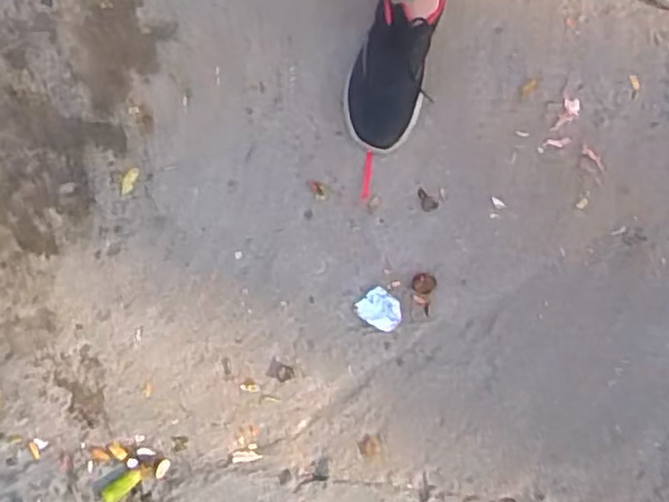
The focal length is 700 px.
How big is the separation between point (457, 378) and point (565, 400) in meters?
0.134

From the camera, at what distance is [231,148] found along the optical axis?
92.8cm

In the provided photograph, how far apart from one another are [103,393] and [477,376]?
1.506 ft

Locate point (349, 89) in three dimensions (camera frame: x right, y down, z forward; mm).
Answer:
(20, -213, 918)

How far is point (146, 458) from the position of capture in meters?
0.831

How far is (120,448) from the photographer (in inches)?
32.80

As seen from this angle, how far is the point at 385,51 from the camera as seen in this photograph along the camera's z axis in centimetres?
88.3

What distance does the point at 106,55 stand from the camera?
95.9cm

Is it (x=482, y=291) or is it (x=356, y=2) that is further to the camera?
(x=356, y=2)

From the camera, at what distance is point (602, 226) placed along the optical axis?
898mm

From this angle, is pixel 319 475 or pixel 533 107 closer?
pixel 319 475

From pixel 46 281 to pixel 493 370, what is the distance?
1.878 feet

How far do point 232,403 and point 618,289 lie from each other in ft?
1.647

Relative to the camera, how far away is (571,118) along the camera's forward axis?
36.95 inches

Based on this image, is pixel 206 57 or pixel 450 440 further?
pixel 206 57

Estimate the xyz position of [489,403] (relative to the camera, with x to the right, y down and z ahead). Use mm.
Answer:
(188, 186, 847)

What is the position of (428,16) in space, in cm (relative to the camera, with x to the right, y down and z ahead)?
(11.5, -28.7, 85.5)

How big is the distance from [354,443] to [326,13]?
580 mm

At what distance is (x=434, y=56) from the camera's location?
93.9cm

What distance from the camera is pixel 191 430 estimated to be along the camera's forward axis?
2.739ft

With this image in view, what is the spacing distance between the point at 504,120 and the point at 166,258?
487 mm
